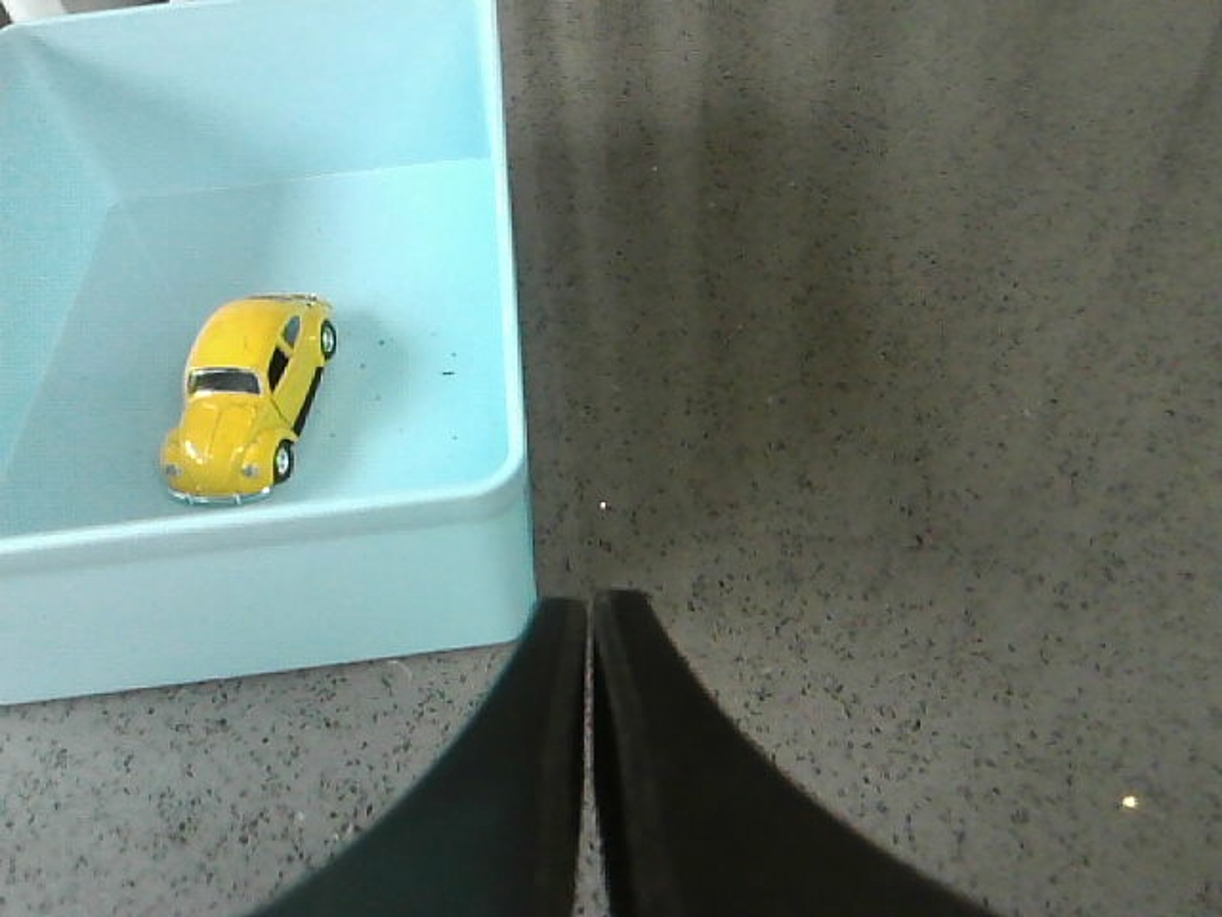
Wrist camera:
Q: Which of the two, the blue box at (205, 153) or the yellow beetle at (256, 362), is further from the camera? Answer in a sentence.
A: The blue box lies farther out.
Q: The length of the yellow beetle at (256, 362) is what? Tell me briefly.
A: Estimated 9.2 cm.
